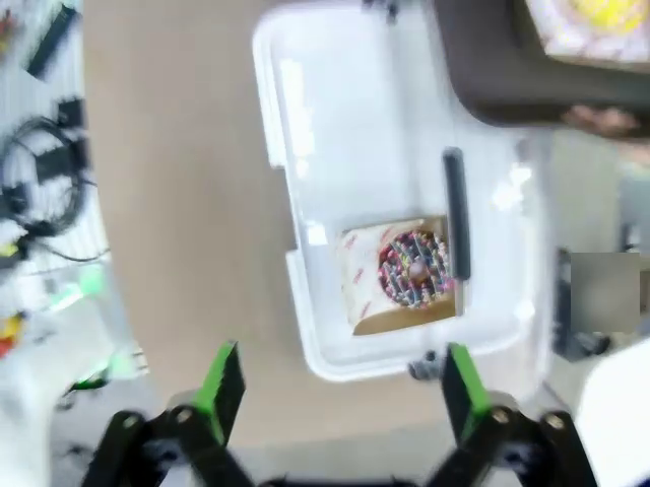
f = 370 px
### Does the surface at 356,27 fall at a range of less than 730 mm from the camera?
Yes.

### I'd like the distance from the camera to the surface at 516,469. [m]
0.081 m.

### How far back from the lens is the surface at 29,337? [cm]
42.4 cm.

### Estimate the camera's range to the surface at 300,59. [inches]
14.7 in.

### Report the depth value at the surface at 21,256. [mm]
534 mm.

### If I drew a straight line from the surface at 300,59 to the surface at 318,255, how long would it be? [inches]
9.0 in.

